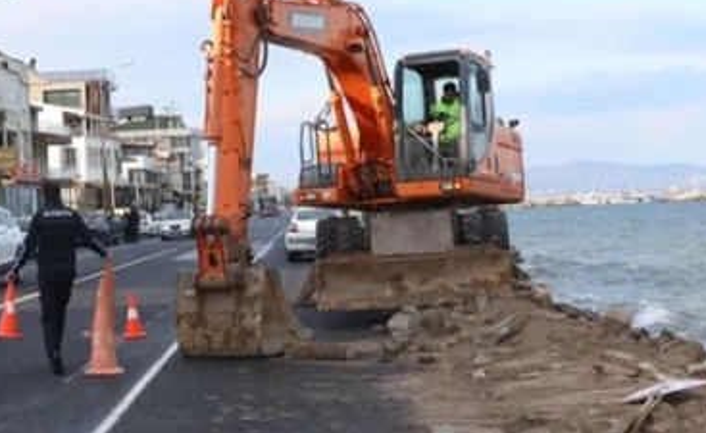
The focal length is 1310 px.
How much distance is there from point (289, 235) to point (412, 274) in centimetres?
1863

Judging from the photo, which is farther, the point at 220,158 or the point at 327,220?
the point at 327,220

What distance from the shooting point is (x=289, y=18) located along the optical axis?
671 inches

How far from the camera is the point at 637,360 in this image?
13549 mm

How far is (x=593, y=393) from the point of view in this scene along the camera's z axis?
38.4 feet

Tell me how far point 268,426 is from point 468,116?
1084 centimetres

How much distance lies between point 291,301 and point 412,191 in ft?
12.8

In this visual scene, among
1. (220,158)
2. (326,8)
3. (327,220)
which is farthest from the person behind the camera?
(327,220)

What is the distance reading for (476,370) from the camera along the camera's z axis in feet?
45.6

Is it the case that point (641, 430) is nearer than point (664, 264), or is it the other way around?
point (641, 430)

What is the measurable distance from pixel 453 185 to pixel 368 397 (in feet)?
26.2

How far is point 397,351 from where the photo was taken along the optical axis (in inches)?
605

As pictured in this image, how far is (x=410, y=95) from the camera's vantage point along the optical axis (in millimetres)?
20723

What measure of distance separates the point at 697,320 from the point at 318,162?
11166 millimetres

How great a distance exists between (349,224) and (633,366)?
935 cm

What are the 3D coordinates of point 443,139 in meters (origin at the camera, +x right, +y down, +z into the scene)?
(1.40, -1.19, 20.32)

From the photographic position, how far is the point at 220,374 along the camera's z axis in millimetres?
13524

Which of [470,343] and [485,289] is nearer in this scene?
[470,343]

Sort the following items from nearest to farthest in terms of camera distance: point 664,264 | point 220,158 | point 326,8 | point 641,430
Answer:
point 641,430
point 220,158
point 326,8
point 664,264

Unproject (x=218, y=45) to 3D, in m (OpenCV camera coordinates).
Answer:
(-1.53, -1.94, 14.85)

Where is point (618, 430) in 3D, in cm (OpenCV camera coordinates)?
(201, 162, 993)

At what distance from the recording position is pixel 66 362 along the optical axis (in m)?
14.7

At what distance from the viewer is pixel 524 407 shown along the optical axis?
37.7ft
